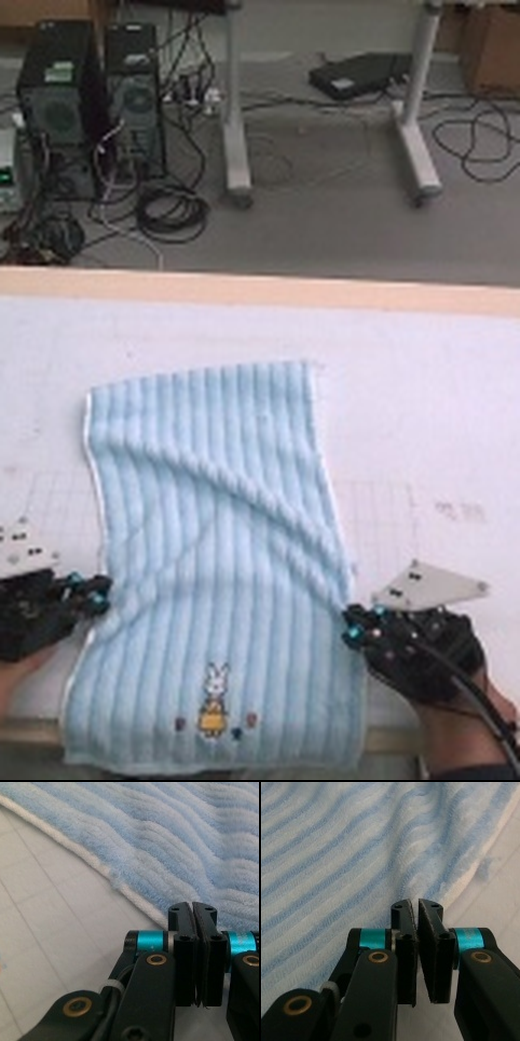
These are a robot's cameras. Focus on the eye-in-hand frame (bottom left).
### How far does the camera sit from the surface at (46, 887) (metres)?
I'd estimate 0.126 m.

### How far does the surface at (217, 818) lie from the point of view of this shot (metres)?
Depth: 0.157 m.

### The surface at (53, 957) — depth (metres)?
Its depth is about 0.108 m.

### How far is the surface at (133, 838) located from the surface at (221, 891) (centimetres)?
Estimated: 6.3 cm.

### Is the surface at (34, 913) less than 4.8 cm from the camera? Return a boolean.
False

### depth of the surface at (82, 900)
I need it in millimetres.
Its depth is about 123 mm.

